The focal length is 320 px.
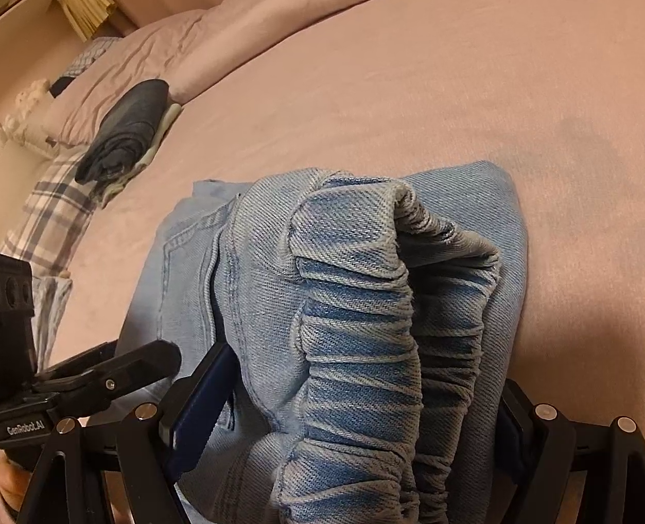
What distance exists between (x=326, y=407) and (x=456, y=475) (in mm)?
51

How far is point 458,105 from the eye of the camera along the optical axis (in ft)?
0.513

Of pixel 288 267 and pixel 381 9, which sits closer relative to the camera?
pixel 288 267

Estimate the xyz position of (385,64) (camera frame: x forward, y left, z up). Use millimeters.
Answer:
(224, -50, 165)

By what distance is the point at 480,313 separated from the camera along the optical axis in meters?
0.087

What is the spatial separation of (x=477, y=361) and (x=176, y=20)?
1.344 meters

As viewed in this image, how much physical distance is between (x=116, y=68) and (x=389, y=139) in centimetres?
108.1

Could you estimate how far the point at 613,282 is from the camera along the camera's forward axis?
7.7 cm

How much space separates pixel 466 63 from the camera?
171 millimetres

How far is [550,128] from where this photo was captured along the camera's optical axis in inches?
4.56

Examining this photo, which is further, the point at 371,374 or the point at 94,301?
the point at 94,301

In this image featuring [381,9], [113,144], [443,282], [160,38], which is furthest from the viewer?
[160,38]

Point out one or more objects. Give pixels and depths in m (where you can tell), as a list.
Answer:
- plaid cloth (48, 212)
- pants (346, 320): 0.072 m
- folded dark grey garment (125, 135): 0.483 m

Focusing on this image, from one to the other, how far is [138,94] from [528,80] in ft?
2.284

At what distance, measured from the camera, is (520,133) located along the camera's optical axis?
0.125 metres

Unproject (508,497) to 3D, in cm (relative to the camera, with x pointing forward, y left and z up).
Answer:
(6.7, -5.8, -7.7)

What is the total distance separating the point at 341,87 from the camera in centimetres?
24.2

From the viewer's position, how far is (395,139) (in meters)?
0.173
